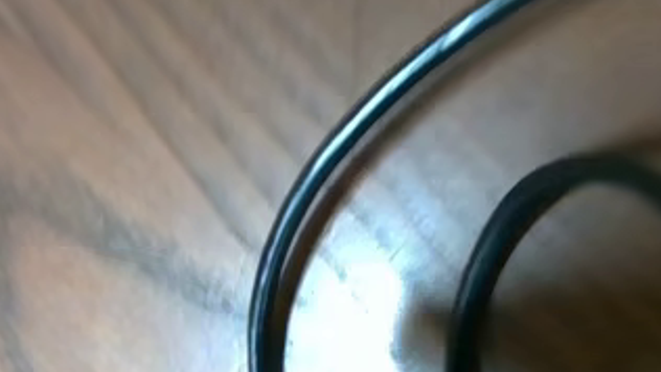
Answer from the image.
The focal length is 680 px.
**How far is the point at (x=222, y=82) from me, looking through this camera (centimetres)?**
Roughly 13.9 cm

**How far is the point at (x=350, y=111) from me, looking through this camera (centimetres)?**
Roughly 12.4 cm

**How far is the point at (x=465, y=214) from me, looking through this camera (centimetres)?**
Roughly 11.6 cm

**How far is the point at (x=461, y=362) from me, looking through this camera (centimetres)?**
Roughly 11.6 cm

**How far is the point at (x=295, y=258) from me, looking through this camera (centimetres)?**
Roughly 13.1 cm

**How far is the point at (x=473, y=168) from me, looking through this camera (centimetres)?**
Roughly 11.6 cm

